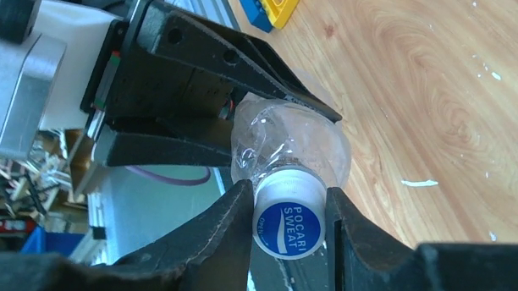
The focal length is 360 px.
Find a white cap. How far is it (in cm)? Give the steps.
Position in the image: (289, 211)
Edges: (288, 259), (290, 168)
Apparent size = sqrt((290 - 288)**2 + (259 - 168)**2) = 91 px
True size ~ 3.6 cm
Distance from the camera = focal length * true size / apparent size = 360 * 3.6 / 91 = 14.2 cm
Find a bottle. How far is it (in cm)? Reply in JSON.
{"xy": [289, 145], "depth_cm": 17.0}
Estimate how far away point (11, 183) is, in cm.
264.4
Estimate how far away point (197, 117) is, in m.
0.233
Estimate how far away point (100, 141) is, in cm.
17.8
